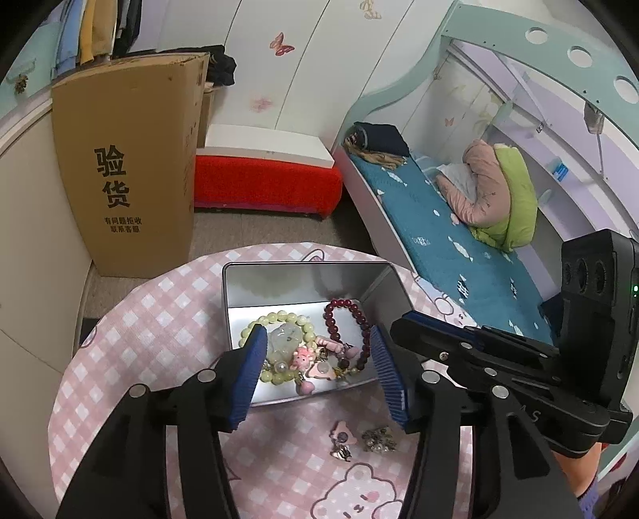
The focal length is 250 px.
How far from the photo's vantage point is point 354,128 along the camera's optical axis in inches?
48.78

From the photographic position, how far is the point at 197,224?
3.746ft

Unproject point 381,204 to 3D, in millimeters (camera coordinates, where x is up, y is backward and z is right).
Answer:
(281, -1048, 266)

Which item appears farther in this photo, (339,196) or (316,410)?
(339,196)

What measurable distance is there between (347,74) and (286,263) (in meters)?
1.379

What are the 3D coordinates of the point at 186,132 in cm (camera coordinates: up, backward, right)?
(38.3, -54.9, -38.2)

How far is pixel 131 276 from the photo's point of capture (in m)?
0.842

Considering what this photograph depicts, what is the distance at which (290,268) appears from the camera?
182 mm

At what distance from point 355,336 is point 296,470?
5.49 inches

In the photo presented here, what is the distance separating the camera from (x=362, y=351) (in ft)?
0.738

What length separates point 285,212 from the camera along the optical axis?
1.416 m

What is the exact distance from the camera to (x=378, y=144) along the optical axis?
118.8 cm

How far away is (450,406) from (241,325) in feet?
0.586

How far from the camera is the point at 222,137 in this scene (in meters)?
1.002

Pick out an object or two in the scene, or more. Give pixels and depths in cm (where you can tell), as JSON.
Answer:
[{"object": "bed", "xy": [439, 235], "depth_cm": 104.3}, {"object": "red bench", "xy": [267, 183], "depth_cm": 112.9}, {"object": "pale green bead bracelet", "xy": [280, 317]}, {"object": "open metal tin", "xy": [295, 280], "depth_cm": 19.7}, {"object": "pink charm", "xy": [342, 437], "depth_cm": 17.0}, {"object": "pink checked tablecloth", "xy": [167, 319], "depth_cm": 18.2}]

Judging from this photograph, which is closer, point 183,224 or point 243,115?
point 183,224

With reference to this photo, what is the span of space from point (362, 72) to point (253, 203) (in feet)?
3.149

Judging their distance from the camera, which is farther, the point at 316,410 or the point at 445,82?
the point at 445,82
